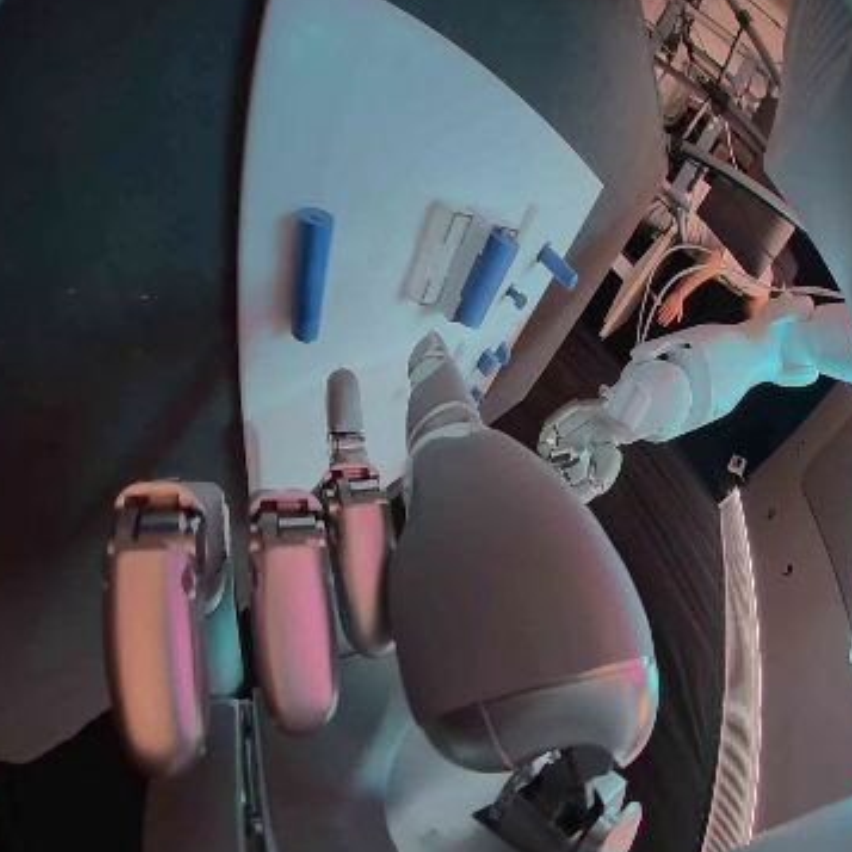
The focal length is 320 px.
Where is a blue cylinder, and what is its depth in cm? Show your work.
Position in the image: (316, 230)
Edge pixels: (307, 342), (317, 209)
Apparent span = sqrt((317 - 307)^2 + (342 - 209)^2) = 133 px
Physical span: about 4.8 cm
Distance from the camera = focal length * physical span / apparent span = 320 * 4.8 / 133 = 11.5 cm
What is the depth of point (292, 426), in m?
0.20
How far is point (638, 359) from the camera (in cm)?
35.3
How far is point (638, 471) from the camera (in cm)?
166.8
